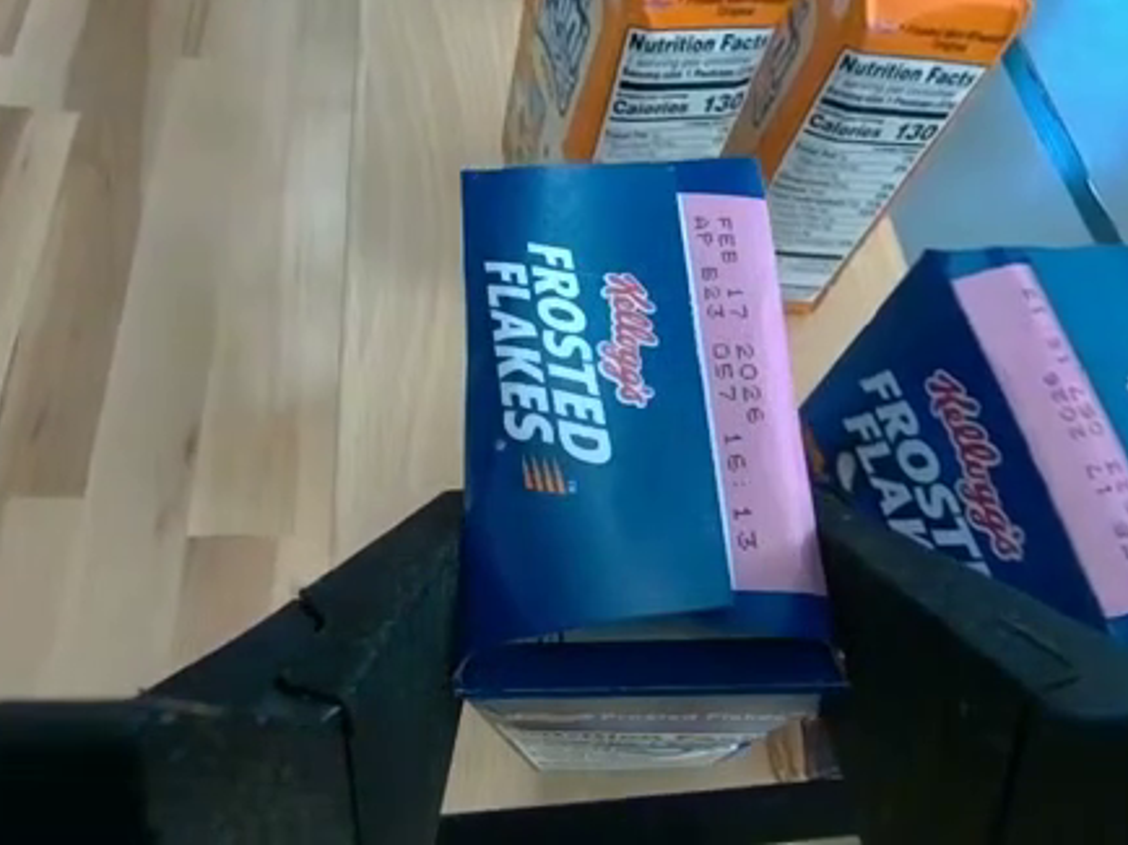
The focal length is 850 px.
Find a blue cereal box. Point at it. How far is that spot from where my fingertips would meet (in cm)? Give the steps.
Where the fingertips would meet: pixel (641, 519), depth ≈ 10.9 cm
Blue cereal box: pixel (643, 588), depth ≈ 8.5 cm
Forward = object depth − fingertip depth = 8.5 − 10.9 = -2.4 cm
Right of the fingertips ≈ -0.2 cm
Down from the fingertips ≈ 0.3 cm
Straight-line distance = √(forward² + right² + down²) = √((-2.4)² + (-0.2)² + 0.3²) = 2.4 cm
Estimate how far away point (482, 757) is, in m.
0.198
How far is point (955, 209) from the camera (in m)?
1.823
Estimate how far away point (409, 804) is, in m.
0.076
